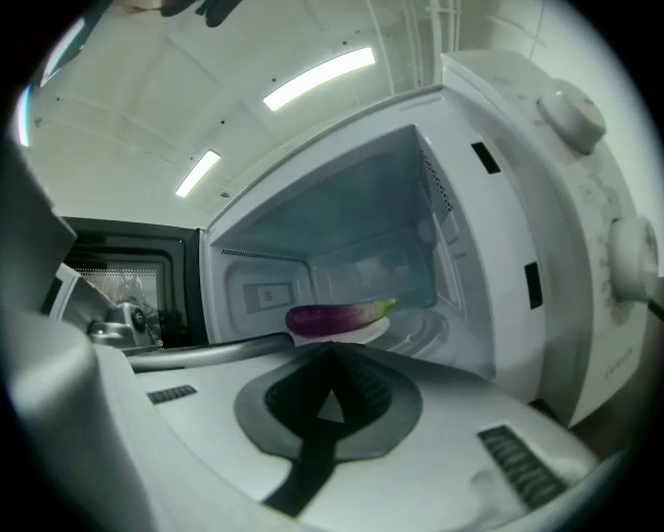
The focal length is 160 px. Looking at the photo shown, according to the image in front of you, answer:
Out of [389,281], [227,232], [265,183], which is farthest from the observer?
[389,281]

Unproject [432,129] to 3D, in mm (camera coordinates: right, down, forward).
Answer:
(66, -89, 75)

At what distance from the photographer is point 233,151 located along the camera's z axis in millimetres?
2157

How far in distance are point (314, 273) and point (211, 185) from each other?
367.3cm

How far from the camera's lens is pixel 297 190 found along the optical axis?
139mm

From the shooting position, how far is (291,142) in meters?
2.304

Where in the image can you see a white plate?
(366, 330)

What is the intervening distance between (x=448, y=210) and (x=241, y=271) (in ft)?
0.948

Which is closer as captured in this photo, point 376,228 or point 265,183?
point 265,183

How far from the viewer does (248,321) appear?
0.800 feet

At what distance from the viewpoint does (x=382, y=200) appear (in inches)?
7.41

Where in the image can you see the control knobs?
[570,111]

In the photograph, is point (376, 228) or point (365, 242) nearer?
point (376, 228)

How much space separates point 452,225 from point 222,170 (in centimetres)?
373.9

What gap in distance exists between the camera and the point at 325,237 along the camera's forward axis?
0.972 ft

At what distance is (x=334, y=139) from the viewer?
10.8 centimetres

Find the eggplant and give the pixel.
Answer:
(330, 318)

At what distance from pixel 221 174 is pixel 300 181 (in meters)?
3.674

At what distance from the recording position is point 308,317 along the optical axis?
20.9 centimetres

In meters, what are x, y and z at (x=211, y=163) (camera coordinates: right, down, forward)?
(-1.758, -1.431, 1.695)
